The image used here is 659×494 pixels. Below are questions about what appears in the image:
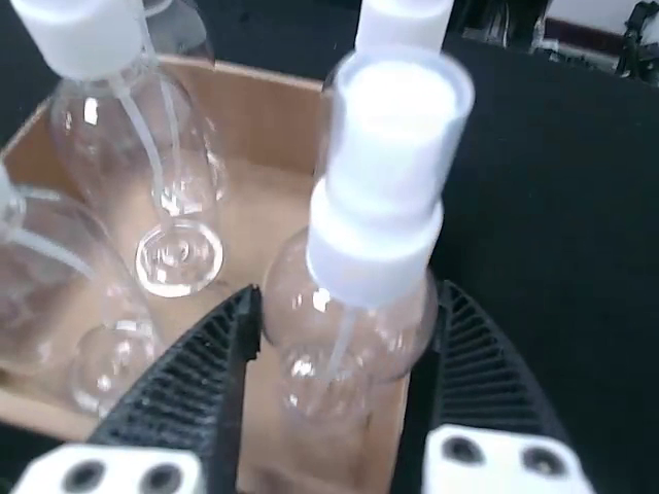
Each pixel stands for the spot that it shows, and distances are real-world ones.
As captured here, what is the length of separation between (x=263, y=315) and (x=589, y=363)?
0.146m

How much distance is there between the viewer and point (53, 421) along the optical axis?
0.124m

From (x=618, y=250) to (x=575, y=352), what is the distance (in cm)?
6.1

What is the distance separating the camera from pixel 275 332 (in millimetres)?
114

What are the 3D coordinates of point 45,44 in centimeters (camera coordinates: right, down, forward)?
(-6.2, -4.4, 10.4)

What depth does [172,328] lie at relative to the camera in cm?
18.9

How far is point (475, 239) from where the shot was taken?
221 millimetres

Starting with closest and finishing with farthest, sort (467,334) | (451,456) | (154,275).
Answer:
(451,456) → (467,334) → (154,275)

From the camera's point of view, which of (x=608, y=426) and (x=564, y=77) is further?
(x=564, y=77)

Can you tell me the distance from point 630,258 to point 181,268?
205mm

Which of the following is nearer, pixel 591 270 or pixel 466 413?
pixel 466 413

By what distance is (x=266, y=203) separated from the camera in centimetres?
22.6

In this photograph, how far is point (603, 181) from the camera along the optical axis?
244mm

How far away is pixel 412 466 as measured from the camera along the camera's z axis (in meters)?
0.168

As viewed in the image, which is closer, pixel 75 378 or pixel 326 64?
pixel 75 378

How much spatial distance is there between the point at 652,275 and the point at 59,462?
0.239 m

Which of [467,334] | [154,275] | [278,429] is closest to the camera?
[467,334]

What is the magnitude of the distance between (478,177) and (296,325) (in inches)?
6.59

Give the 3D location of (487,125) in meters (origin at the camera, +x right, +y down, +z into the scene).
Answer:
(0.092, -0.065, 0.263)

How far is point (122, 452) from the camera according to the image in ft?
0.253

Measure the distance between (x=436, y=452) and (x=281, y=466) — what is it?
104mm

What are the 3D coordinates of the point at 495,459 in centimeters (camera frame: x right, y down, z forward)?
(2.8, 3.5, 7.5)

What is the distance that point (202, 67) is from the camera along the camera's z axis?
0.612ft
